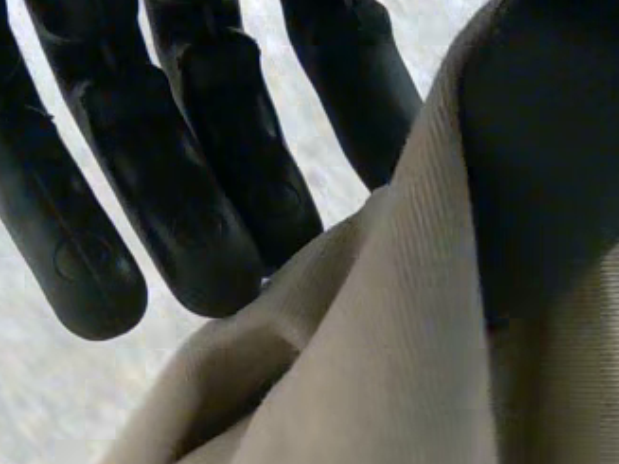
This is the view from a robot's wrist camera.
Tell me: point (275, 89) or point (0, 260), which is nearer the camera?
Answer: point (0, 260)
Estimate the camera's range to point (95, 447). [mm] Roughly is fine. Number only.
Answer: 679
In this image, which is closer: point (197, 40) or point (25, 298)?
Answer: point (197, 40)
How far is point (35, 446) from me, looking through this camera? [mm] Roughly is fine. Number only.
Answer: 664
Estimate depth: point (91, 411). [mm] Roughly is fine. Number only.
Answer: 684
